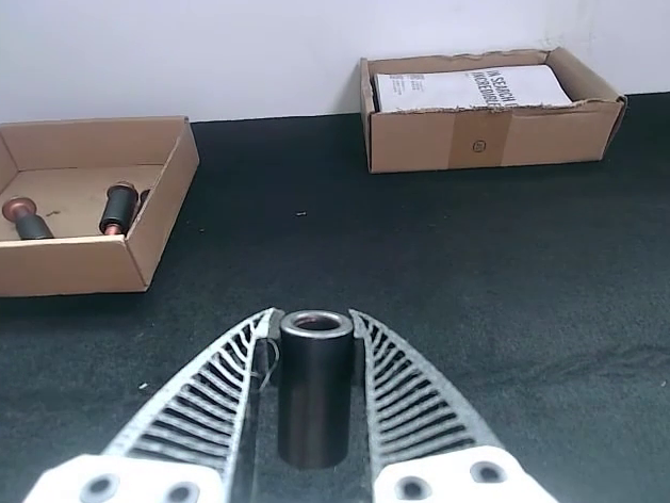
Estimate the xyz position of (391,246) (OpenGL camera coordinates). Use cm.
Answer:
(3.8, 0.3, -32.6)

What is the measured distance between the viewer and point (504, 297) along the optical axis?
0.934 ft

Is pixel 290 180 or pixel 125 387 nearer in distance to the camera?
pixel 125 387

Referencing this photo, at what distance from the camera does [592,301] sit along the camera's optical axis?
0.914ft

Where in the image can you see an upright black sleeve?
[315,389]

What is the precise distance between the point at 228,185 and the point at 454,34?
0.787 ft

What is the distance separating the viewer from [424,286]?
0.973ft

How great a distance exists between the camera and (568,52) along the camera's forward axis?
1.398ft

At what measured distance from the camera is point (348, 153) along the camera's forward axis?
42.2 centimetres

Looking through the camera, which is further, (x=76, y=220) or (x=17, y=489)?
(x=76, y=220)

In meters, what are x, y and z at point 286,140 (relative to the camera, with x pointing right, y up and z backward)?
(-0.046, 0.104, -0.446)

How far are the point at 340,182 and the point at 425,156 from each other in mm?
71

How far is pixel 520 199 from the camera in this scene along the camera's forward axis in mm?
357

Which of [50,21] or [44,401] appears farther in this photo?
[50,21]

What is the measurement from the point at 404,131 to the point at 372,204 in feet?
0.200

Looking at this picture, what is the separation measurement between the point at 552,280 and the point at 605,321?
0.121 ft

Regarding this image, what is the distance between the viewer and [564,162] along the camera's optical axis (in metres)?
0.389

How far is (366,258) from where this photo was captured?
0.318m
